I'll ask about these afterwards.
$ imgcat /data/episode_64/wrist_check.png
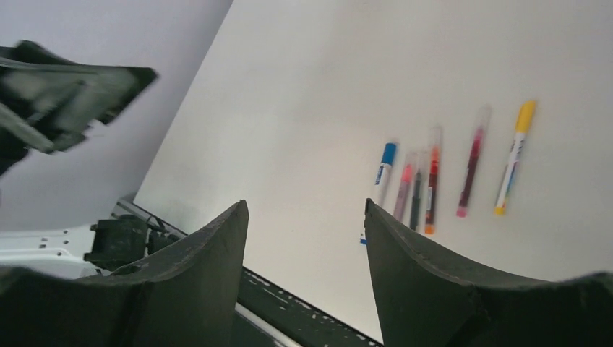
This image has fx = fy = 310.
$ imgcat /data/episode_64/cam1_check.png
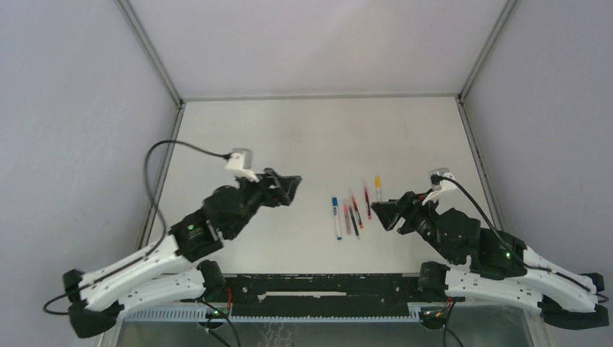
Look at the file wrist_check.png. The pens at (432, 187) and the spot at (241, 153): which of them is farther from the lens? Looks like the spot at (241, 153).
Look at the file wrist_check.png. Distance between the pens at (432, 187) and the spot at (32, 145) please They're about 39.5 cm apart.
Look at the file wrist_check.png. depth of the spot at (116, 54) 73.0 cm, roughly.
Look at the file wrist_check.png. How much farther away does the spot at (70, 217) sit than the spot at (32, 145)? 49.4 cm, approximately.
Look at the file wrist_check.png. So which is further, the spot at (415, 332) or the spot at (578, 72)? The spot at (578, 72), it's more distant.
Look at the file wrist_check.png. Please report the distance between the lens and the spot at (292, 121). I'd estimate 57.0 cm.
